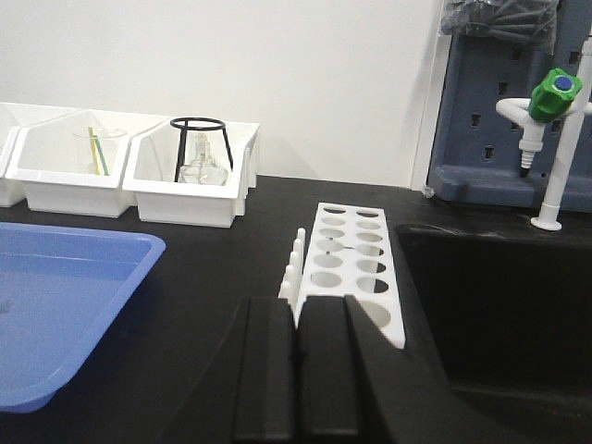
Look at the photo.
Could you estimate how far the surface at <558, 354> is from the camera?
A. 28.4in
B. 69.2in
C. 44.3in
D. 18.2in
A
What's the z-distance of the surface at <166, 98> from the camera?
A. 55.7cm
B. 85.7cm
B
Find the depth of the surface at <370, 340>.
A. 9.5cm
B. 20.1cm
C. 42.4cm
A
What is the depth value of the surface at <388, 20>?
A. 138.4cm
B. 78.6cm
B
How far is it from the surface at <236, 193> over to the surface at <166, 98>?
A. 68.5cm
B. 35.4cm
B
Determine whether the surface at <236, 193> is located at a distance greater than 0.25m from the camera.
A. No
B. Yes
B
